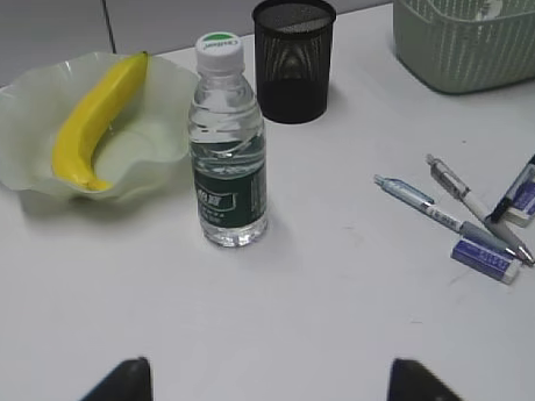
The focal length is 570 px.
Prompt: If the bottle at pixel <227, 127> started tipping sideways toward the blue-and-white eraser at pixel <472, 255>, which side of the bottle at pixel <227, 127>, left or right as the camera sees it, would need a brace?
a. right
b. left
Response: a. right

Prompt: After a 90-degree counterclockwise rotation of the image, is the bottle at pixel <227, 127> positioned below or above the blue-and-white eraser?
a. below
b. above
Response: a. below

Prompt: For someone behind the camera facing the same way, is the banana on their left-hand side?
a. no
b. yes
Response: b. yes

